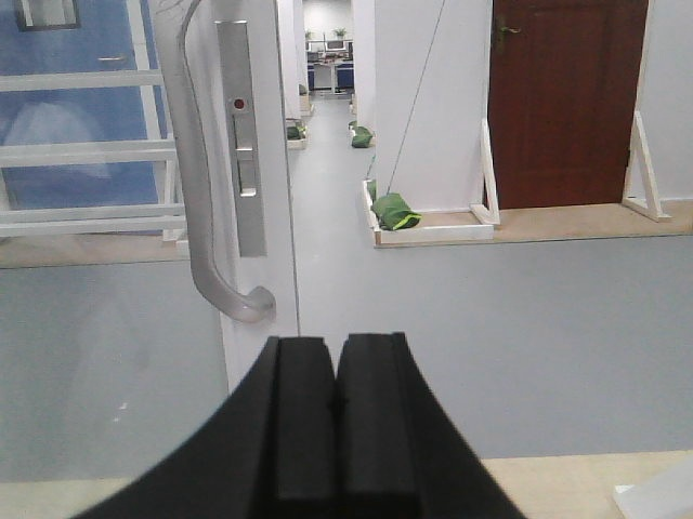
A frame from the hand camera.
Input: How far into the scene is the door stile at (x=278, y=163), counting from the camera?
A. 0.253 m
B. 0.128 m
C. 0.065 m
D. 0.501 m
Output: D
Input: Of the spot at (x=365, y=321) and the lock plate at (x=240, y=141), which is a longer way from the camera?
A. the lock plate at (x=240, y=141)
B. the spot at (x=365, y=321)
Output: B
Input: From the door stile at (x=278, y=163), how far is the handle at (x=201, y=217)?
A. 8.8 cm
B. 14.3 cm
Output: A
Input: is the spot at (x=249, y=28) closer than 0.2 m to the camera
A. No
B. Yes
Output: A
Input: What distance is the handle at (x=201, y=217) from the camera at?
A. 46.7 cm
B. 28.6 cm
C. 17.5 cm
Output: A
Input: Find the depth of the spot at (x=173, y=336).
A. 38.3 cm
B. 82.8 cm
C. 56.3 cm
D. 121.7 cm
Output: C
